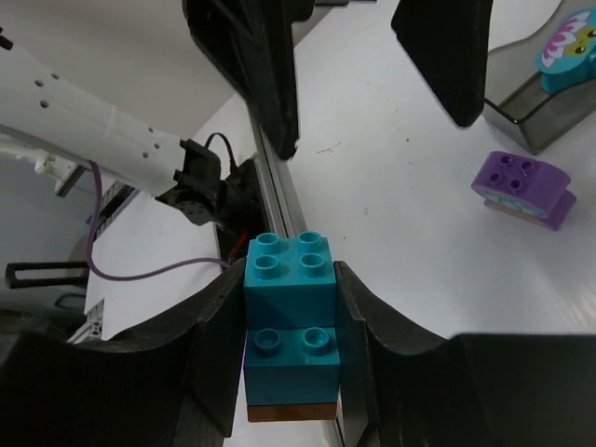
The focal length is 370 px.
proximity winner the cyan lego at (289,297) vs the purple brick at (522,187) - The cyan lego.
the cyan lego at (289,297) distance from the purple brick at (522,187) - 224 mm.
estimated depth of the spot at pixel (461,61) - 151 mm.
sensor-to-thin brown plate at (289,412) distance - 126 mm.
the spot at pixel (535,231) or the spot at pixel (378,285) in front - The spot at pixel (535,231).
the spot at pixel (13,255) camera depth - 2183 mm.
